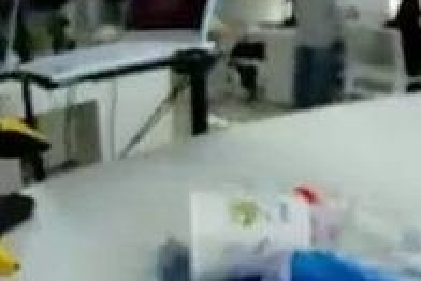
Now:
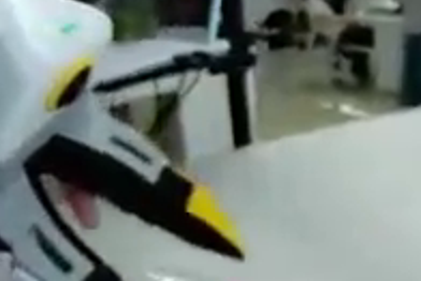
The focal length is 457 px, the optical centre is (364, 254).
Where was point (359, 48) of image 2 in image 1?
[249, 61]
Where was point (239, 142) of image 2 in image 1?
[197, 130]
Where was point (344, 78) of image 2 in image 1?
[235, 91]
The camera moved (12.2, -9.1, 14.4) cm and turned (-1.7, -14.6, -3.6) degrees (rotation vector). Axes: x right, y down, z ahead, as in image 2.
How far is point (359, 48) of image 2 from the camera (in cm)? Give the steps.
Same point in image 1: (249, 61)
Lens distortion: too large to triangulate
Depth by eye ≈ 413.8 cm
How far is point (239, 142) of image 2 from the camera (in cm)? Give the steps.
Same point in image 1: (197, 130)
Lens distortion: too large to triangulate
Depth by eye ≈ 73.4 cm
